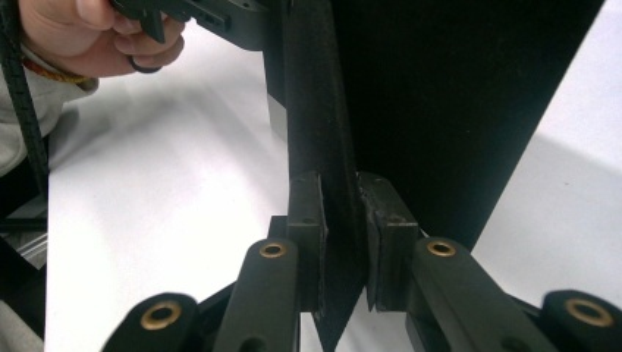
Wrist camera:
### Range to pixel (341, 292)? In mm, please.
It's about 85 mm away.

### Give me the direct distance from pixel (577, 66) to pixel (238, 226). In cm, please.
Looks like 22.9 cm.

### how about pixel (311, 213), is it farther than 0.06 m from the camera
Yep.

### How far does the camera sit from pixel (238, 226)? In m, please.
0.181 m or so.

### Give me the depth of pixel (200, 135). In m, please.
Pixel (200, 135) sits about 0.246 m away.

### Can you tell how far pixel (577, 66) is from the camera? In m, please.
0.197 m or so.

